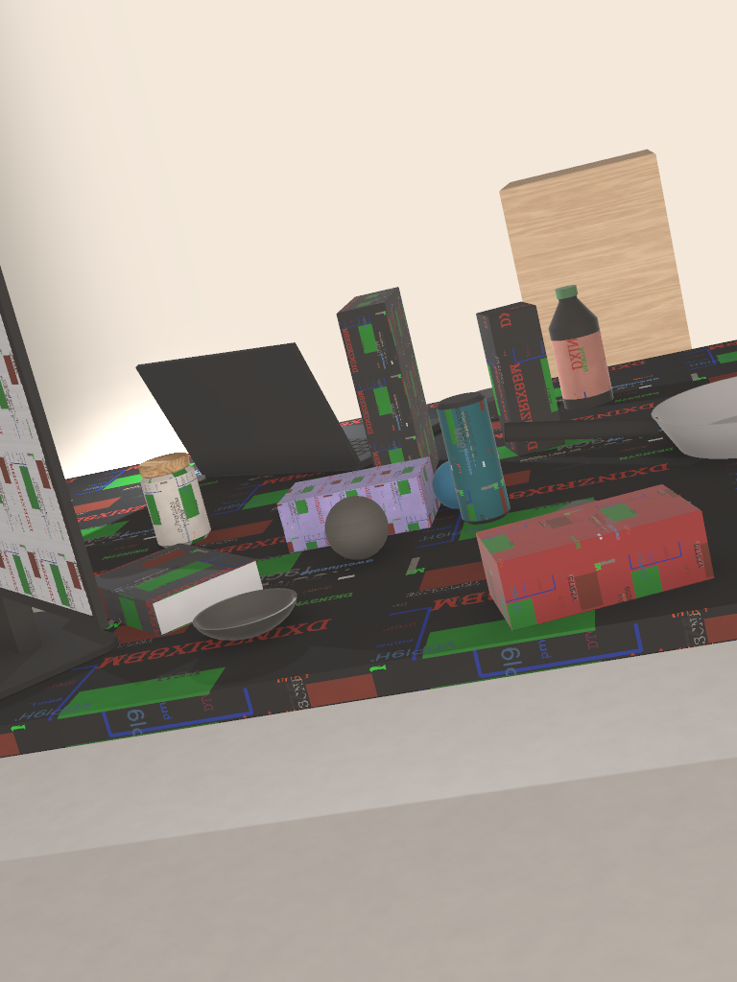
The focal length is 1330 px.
Find the distance between the box at (387, 379) and the camera.
A. 8 ft
B. 11 ft
C. 16 ft
D. 5 ft
D
Looking at this photo, what's the depth of the spot at pixel (624, 541)?
A. 4 ft
B. 8 ft
A
which of the ball at (356, 527) and the jar at (174, 500) does the camera see from farther away
A. the jar
B. the ball
A
How far off is the can at (473, 457) from whoever took this picture?
A. 5 ft
B. 8 ft
C. 3 ft
D. 13 ft
A
What's the z-distance of the spot at pixel (611, 436) from the camera?
A. 3 ft
B. 5 ft
B
